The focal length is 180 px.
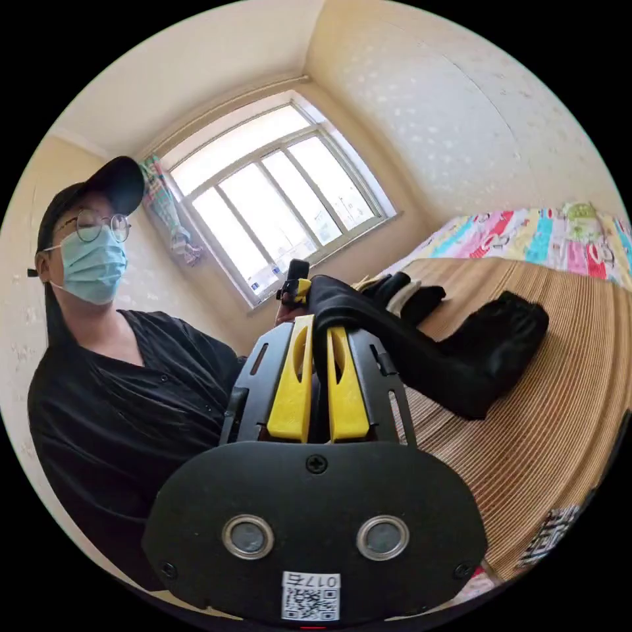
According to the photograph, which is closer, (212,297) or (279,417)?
(279,417)

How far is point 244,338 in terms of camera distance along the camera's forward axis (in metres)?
1.652

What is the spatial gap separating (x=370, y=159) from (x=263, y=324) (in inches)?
73.77

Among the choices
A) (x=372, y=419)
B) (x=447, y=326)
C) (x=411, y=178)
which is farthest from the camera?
(x=411, y=178)

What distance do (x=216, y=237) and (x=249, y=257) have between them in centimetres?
37.0

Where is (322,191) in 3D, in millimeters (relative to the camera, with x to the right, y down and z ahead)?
(62, -1249, 1517)

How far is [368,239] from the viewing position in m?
1.529

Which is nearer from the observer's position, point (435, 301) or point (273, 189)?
point (435, 301)

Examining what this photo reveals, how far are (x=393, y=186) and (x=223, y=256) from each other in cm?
171.9

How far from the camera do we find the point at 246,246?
5.100ft

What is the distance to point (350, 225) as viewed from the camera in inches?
64.30

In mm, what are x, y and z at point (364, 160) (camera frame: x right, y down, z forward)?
(446, -1510, 1299)

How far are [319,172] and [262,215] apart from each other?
27.93 inches

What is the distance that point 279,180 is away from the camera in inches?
56.14

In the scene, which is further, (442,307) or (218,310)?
(218,310)

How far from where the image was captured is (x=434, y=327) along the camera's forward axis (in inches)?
21.12

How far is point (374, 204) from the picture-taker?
1.572 m

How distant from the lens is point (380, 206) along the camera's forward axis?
156.7cm

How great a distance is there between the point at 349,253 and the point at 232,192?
1257mm

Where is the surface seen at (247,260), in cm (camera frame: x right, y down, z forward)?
(-63.9, -57.6, 158.8)

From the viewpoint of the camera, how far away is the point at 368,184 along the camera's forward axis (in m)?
1.484

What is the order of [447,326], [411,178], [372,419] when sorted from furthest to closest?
1. [411,178]
2. [447,326]
3. [372,419]

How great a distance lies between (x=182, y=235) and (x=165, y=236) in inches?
9.10
